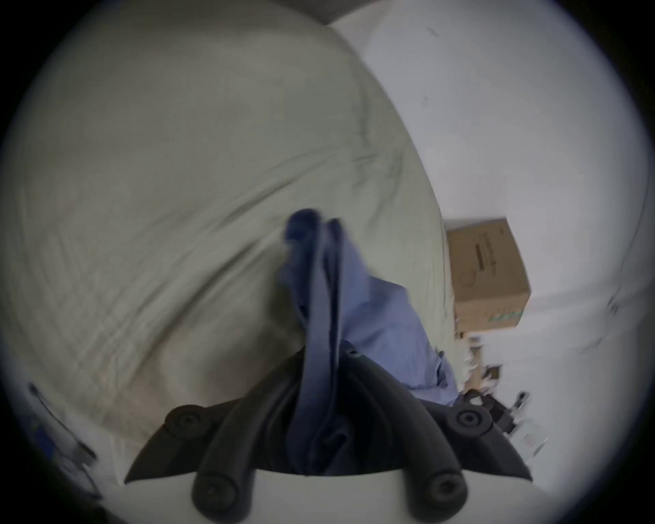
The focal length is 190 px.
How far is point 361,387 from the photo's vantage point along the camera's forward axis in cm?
6.6

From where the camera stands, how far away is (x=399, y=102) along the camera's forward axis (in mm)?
703

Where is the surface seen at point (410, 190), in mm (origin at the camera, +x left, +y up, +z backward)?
(-205, 180, -432)

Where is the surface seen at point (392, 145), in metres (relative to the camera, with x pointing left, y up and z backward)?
(-0.157, 0.286, -0.400)

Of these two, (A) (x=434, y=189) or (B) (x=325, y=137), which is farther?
(A) (x=434, y=189)

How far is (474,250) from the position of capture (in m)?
1.046

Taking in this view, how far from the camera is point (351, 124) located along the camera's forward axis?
0.767 ft

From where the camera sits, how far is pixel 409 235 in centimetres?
34.1

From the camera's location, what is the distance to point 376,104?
1.315 ft

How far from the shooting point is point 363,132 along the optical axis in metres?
0.260

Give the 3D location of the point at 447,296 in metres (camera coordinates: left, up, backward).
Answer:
(-0.472, -0.132, -0.669)

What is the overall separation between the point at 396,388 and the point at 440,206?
4.471ft

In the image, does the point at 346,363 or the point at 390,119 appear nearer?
the point at 346,363

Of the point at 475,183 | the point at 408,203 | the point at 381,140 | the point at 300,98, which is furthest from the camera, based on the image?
the point at 475,183

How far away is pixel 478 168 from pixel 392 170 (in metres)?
0.957

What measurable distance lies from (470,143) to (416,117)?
33.0 cm

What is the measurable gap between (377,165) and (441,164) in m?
0.942

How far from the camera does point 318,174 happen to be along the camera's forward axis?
0.160 metres

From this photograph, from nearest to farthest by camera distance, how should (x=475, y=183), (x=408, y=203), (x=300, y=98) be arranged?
1. (x=300, y=98)
2. (x=408, y=203)
3. (x=475, y=183)

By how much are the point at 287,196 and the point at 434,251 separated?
553mm

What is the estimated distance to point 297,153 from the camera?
14.1 centimetres

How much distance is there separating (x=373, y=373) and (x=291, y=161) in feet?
0.482

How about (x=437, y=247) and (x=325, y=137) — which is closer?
(x=325, y=137)
